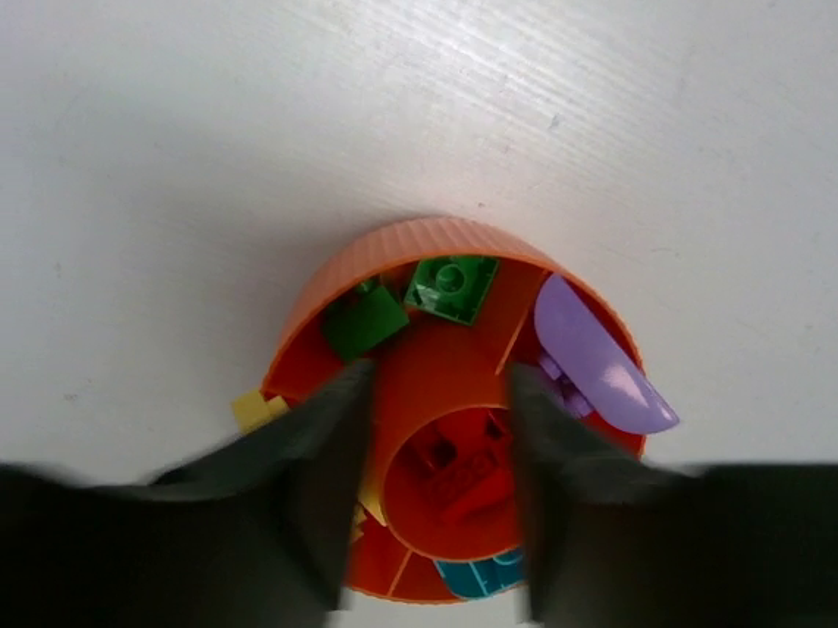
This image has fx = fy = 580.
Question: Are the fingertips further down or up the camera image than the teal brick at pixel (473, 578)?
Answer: up

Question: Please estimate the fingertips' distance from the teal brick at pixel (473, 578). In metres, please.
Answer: 0.119 metres

